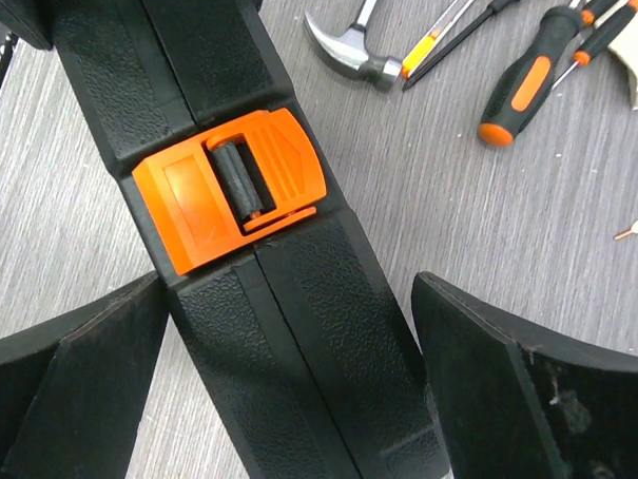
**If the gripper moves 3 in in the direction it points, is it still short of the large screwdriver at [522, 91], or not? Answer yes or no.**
Yes

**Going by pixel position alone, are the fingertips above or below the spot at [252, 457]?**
In the 2D image, the fingertips are above the spot at [252, 457].

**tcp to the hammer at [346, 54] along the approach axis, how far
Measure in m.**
Around 0.177 m to go.

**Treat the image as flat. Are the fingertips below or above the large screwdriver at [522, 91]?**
The fingertips appear below the large screwdriver at [522, 91] in the image.

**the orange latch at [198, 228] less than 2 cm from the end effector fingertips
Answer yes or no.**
No

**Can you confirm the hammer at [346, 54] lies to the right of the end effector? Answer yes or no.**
Yes

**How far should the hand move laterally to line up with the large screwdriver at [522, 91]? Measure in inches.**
My estimate is 5.7 in right.

